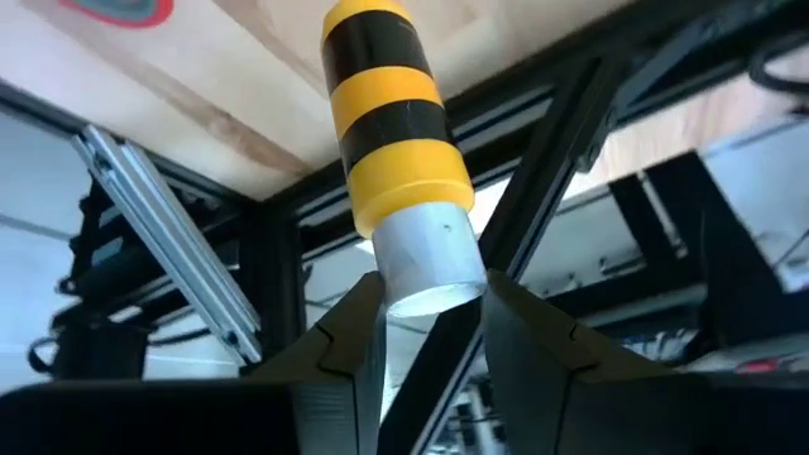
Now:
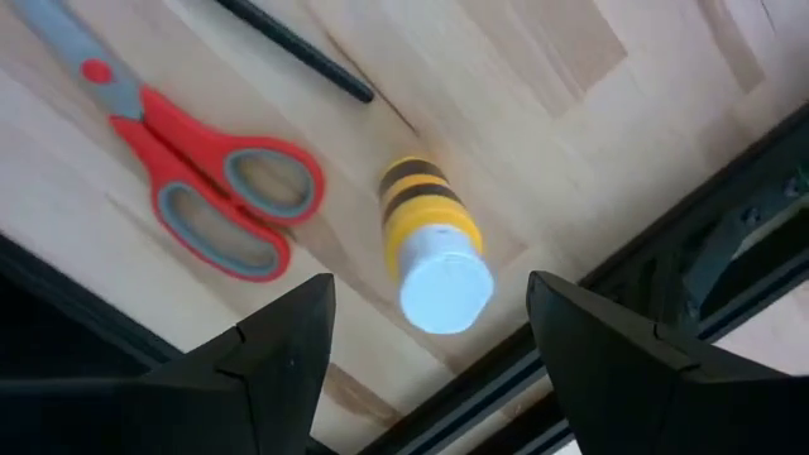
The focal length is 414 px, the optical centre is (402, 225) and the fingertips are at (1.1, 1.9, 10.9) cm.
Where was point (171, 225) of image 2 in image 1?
out of view
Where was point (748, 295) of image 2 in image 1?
[679, 88]
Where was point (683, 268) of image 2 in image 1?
[625, 70]
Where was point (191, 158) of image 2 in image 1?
out of view
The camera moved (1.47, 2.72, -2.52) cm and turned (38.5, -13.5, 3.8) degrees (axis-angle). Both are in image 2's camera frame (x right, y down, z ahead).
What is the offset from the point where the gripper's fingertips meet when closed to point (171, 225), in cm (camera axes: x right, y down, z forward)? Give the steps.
Same point in image 1: out of view, so can't triangulate
Estimated depth ≈ 19.8 cm
Right of the camera ≈ -11.2 cm
Down from the camera ≈ 0.0 cm
Offset = (right, down, depth) - fingertips = (-11.2, 0.0, 19.8) - (1.1, 1.9, 10.9) = (-12.3, -1.9, 8.9) cm
Is that point where the fingertips would close? no
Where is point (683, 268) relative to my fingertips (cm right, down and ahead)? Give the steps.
Same point in image 1: (625, 70)
Lens distortion: small
Without the rotation = (625, 70) rotated by (-38.5, 13.5, -3.8) degrees = (760, 338)
Shift in x = 760 - 683 = 77 px
Pixels from centre = 760 - 402 = 358 px
Depth = (focal length × move right - pixels from centre × move ahead) / shift = (414 × 1.47 - 358 × (-2.52)) / 77 = (608.58 - (-902.16)) / 77 = 1510.74 / 77 = 19.6 cm
Right of the camera ≈ 13.5 cm
Down from the camera ≈ 2.1 cm
Offset = (right, down, depth) - fingertips = (13.5, 2.1, 19.6) - (1.1, 1.9, 10.9) = (12.4, 0.2, 8.7) cm
Is that point where the fingertips would close? no
